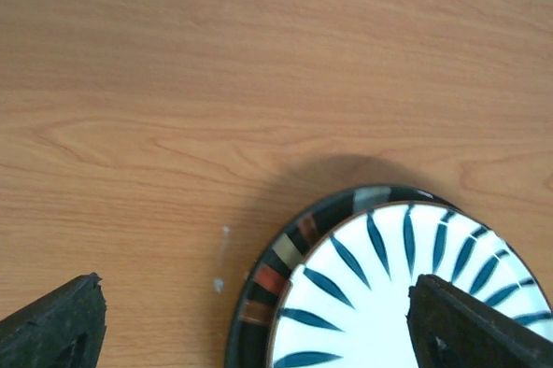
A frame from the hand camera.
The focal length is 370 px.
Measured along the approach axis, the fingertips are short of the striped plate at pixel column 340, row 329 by 9.2 cm.
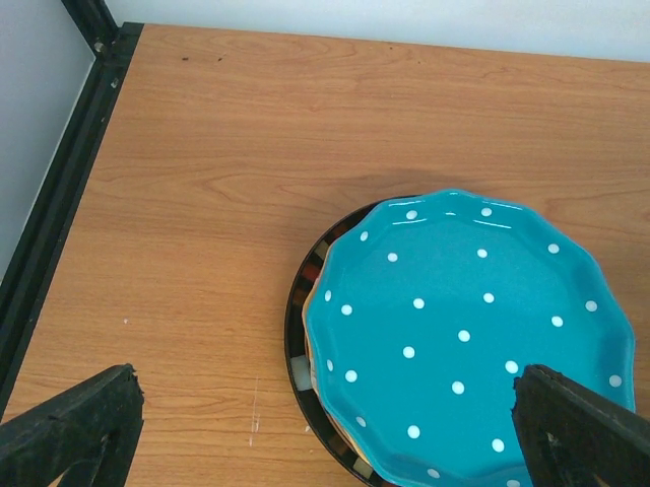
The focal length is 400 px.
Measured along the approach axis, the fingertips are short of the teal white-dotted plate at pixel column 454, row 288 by 16.2 cm.
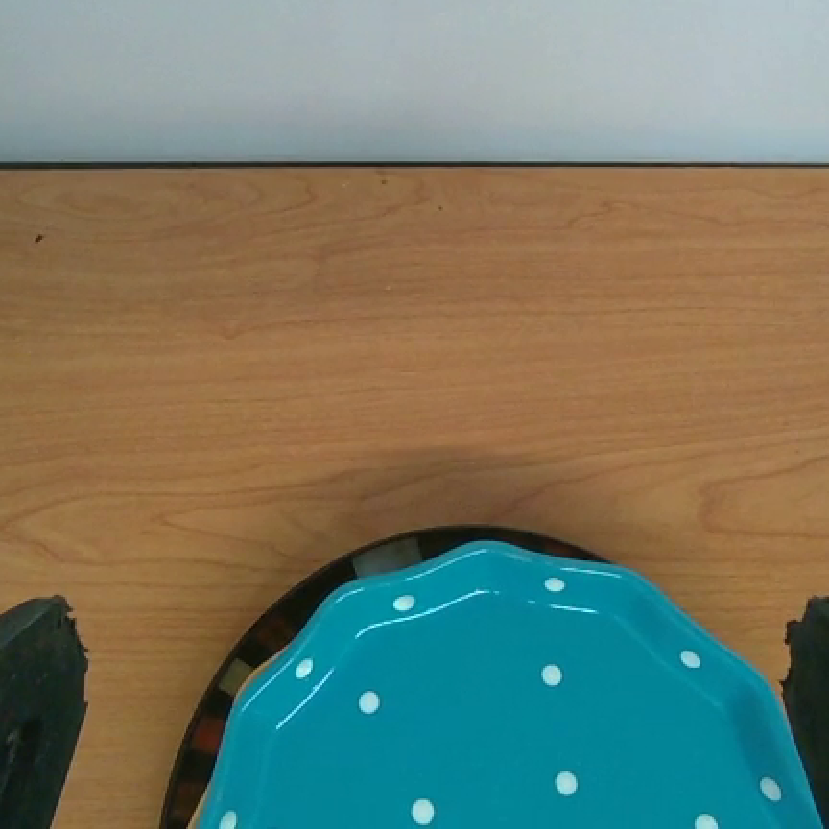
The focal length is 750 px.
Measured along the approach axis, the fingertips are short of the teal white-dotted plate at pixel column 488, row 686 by 11.6 cm.
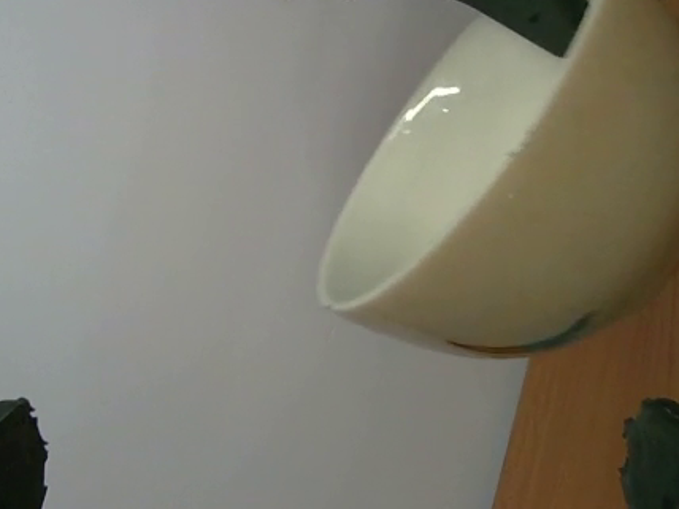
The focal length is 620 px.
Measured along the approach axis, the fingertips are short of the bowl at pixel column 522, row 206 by 3.3 cm.
